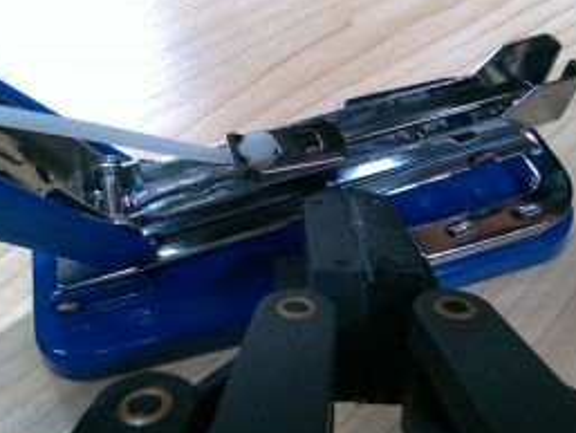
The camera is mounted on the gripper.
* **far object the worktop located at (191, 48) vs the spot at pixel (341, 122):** worktop located at (191, 48)
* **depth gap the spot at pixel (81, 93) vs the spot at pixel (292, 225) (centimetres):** 6.0
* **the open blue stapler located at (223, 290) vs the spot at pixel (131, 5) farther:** spot at pixel (131, 5)
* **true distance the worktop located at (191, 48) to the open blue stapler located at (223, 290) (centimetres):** 10.4
